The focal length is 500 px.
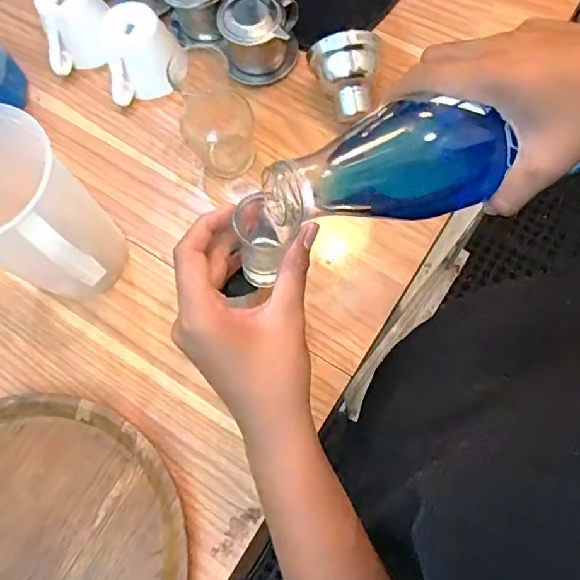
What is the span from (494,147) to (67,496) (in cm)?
45.4

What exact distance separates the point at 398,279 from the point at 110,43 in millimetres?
408

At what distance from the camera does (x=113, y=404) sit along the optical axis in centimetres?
49.4

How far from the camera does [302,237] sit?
0.337 meters

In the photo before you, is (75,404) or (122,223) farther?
(122,223)

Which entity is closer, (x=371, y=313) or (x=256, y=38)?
(x=371, y=313)

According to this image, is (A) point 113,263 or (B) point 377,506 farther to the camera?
(A) point 113,263

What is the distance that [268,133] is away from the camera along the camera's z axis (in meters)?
0.579

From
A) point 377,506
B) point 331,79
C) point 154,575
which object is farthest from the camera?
point 331,79

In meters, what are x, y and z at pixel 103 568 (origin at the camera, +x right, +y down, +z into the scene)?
(-0.159, 0.240, 0.442)

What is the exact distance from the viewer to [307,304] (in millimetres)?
506

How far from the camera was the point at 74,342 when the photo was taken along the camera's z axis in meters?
0.521

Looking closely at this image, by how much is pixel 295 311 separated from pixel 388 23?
1.511 ft

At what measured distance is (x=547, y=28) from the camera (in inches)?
12.20

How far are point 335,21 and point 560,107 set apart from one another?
465mm

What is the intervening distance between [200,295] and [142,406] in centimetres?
23.1

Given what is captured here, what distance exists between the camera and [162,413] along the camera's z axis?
0.486 meters

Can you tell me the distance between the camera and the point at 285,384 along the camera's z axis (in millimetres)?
322

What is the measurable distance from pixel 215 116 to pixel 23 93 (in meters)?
0.258

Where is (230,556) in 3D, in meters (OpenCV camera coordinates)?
(-0.051, 0.233, 0.440)

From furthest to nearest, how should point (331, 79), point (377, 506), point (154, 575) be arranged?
point (331, 79) > point (377, 506) > point (154, 575)

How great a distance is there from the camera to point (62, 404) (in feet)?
1.604

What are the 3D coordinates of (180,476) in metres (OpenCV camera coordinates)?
(-0.098, 0.169, 0.462)
